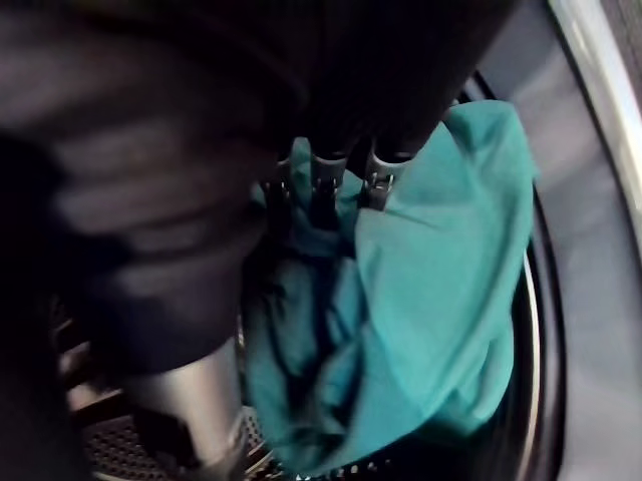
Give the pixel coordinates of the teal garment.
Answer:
(441, 291)

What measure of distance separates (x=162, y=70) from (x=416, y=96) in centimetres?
5.7

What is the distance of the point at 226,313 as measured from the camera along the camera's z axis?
61mm

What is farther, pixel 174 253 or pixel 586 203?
pixel 586 203

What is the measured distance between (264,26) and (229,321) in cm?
5.2

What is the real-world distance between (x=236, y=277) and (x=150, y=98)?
35mm

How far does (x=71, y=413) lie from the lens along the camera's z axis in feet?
0.26

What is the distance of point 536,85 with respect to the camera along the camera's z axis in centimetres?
18.5

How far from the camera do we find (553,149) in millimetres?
198

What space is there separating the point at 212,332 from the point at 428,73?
0.233ft

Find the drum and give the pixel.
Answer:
(137, 447)

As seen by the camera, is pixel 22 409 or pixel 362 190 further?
pixel 362 190

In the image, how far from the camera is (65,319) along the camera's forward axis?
13.5 cm

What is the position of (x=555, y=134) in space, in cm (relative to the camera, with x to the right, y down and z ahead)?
(16.0, -8.0, 19.5)

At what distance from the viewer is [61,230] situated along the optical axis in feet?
0.14

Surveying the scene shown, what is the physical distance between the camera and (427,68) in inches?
2.48

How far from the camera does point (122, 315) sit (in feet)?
0.17

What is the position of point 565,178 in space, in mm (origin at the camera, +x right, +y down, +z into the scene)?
(172, -52, 202)

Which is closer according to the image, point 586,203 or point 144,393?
point 144,393
